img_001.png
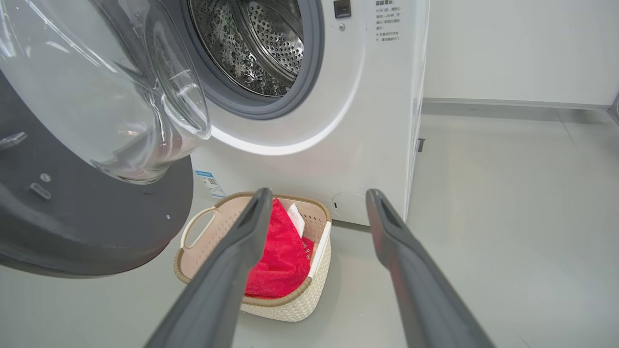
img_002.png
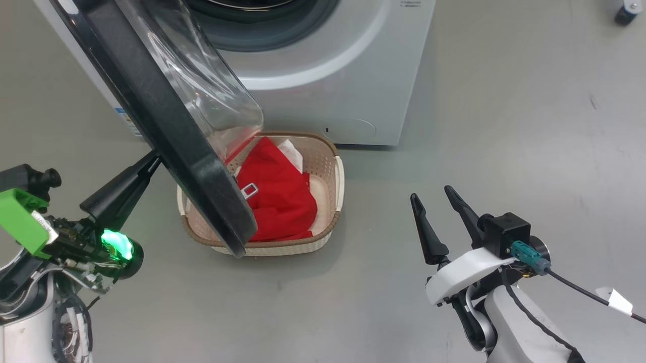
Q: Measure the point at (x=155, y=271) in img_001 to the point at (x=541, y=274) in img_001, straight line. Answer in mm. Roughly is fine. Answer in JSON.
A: {"estimate_mm": 826}
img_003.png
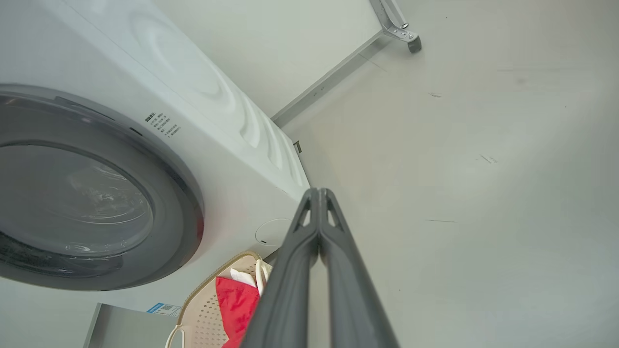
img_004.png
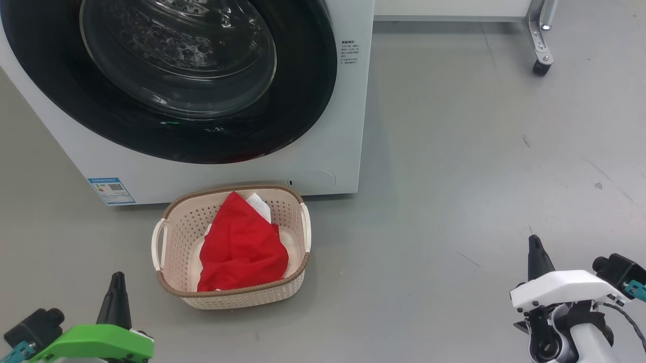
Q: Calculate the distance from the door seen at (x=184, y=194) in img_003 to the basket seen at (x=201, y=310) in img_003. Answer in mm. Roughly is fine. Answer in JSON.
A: {"estimate_mm": 343}
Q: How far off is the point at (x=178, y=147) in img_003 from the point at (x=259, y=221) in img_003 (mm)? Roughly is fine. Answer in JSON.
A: {"estimate_mm": 243}
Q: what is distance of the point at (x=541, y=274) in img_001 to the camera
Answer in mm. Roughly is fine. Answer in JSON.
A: {"estimate_mm": 422}
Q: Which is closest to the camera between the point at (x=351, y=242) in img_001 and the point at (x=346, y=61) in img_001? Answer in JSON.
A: {"estimate": "point at (x=346, y=61) in img_001"}
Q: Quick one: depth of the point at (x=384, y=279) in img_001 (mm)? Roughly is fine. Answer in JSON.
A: {"estimate_mm": 470}
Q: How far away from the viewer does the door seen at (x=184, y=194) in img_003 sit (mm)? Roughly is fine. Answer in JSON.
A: {"estimate_mm": 414}
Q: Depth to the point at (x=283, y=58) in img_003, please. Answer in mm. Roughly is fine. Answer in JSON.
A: {"estimate_mm": 876}
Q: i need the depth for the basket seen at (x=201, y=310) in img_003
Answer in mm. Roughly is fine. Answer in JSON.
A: {"estimate_mm": 577}
